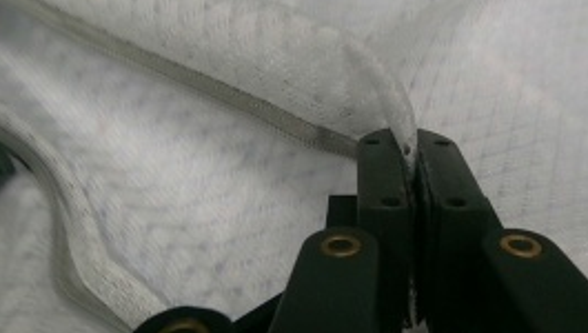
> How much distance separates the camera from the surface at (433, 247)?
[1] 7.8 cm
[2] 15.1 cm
1
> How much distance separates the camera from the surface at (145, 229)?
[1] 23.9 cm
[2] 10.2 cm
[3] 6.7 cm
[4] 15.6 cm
2
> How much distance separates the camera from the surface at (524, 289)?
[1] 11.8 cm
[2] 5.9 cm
2
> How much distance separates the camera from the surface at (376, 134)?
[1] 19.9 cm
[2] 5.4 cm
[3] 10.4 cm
3
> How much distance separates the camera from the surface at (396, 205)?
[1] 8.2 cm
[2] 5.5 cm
1
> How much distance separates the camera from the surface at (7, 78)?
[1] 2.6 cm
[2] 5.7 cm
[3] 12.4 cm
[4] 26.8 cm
3
